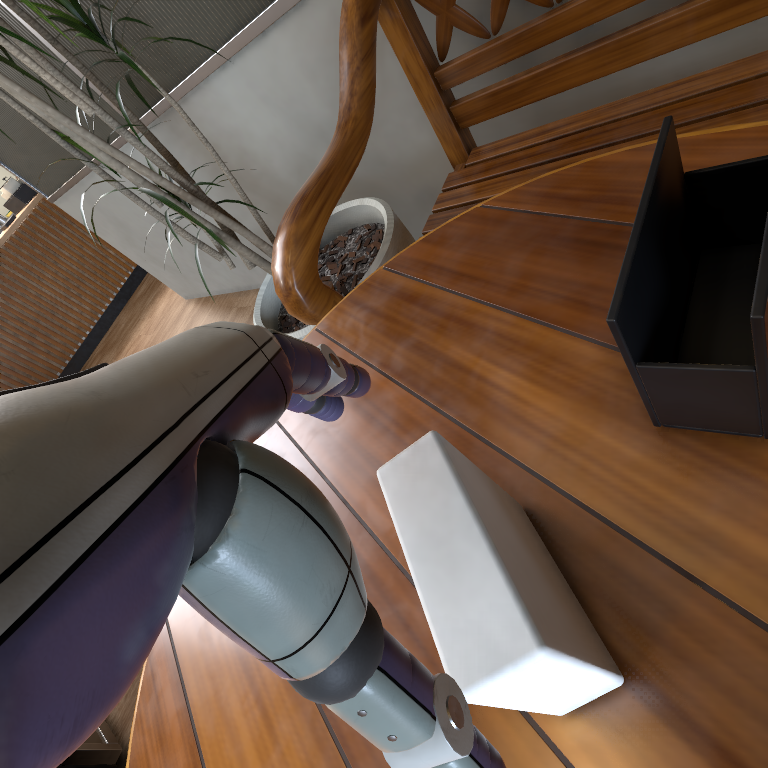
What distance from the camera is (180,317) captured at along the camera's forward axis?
303.3 centimetres

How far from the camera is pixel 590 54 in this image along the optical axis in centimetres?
84.7

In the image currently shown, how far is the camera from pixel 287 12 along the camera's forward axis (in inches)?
44.03

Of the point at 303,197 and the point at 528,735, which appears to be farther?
the point at 303,197

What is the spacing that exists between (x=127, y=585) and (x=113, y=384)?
0.032m

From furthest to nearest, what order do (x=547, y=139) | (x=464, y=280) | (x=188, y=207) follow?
(x=188, y=207), (x=547, y=139), (x=464, y=280)

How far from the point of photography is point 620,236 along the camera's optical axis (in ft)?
1.126

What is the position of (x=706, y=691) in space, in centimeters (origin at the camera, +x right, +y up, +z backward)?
(13.4, -12.7, -19.6)

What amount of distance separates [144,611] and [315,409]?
146mm

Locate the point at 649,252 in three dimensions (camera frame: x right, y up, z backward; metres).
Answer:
(0.125, 0.062, -0.222)

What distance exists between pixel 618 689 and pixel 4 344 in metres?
4.277

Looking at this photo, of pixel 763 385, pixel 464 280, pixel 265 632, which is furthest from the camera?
pixel 464 280

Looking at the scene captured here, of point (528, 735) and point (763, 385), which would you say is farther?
point (528, 735)

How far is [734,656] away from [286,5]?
1387mm

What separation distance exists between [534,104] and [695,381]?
3.628 feet

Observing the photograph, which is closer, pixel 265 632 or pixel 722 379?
pixel 265 632

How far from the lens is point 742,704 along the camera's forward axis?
0.618ft

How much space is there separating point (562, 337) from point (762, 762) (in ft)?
0.757

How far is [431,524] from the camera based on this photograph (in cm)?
19.1

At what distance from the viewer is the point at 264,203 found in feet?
6.026

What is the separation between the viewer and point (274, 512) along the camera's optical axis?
0.265 ft

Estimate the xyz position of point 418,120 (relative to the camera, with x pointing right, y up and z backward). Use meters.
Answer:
(0.090, 0.691, -1.243)

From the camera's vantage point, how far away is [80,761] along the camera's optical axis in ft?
4.228
